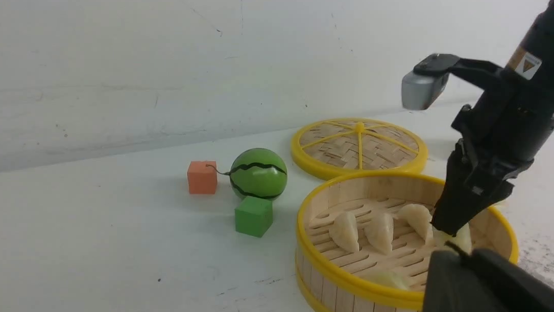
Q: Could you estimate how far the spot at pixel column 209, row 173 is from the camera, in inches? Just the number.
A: 24.0
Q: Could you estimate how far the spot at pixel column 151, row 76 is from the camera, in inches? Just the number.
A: 27.5
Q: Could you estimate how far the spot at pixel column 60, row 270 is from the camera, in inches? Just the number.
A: 19.5
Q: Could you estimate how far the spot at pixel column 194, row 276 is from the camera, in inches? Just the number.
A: 19.2
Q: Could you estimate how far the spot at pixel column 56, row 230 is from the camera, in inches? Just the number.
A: 21.9
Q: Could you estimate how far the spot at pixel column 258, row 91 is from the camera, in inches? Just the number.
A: 30.4
